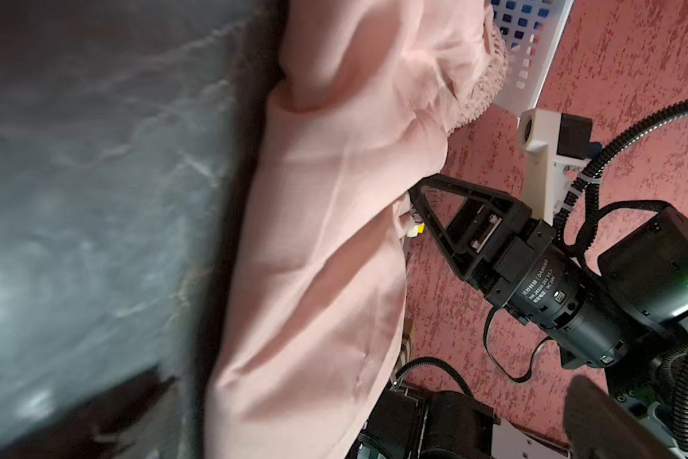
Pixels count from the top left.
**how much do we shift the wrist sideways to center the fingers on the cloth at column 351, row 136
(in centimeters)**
0.5 cm left

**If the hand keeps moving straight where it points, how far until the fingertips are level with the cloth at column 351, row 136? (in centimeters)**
4.1 cm

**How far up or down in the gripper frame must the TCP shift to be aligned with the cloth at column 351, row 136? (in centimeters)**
4.9 cm up

